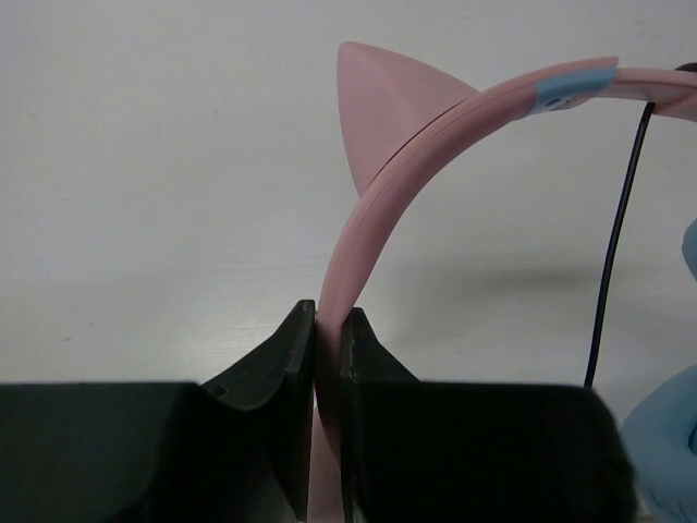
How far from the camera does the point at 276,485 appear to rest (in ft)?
0.233

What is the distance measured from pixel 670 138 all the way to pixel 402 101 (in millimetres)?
390

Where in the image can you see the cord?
(615, 240)

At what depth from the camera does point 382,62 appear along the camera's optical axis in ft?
0.440

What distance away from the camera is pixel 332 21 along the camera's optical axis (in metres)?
0.465

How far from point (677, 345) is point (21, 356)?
1.933 ft

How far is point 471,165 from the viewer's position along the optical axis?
40.4cm

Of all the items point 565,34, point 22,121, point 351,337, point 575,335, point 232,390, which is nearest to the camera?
point 232,390

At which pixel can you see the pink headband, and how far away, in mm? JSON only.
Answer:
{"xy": [436, 125], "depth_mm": 119}

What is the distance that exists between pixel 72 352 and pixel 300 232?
24.6 cm

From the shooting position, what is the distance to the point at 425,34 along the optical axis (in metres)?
0.447

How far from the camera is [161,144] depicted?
45.0cm

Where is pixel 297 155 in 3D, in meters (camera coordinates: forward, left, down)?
(0.428, 0.051, -0.110)

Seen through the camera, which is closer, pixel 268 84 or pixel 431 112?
pixel 431 112

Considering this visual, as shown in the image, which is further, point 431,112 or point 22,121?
point 22,121

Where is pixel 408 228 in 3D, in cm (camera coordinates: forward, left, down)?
(39.6, -5.6, -3.4)

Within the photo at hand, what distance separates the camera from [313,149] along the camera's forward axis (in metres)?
0.428

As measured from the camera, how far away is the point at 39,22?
0.514 m

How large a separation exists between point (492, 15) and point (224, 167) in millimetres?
320

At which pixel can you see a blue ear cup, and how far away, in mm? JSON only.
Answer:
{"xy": [667, 425], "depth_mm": 139}
